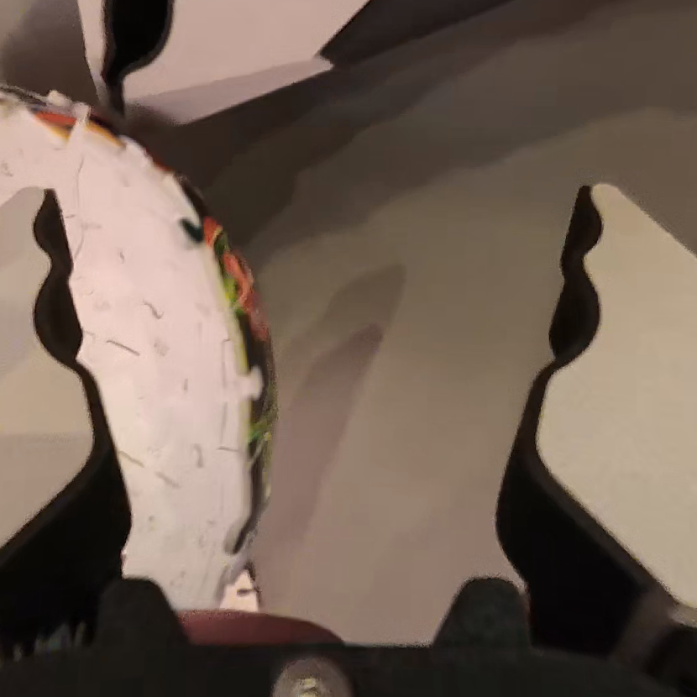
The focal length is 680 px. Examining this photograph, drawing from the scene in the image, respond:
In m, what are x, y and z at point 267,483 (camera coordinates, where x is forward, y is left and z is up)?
(0.138, 0.016, -0.024)

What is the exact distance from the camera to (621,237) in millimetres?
105

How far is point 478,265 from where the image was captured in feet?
0.72

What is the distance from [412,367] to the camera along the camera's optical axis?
238mm

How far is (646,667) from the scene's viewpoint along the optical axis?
69mm

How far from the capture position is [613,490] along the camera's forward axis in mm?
73

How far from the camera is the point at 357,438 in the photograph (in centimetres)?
25.2

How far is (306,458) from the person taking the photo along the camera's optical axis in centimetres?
25.3

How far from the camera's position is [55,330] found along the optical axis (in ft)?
0.31

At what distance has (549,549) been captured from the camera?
7.5 centimetres
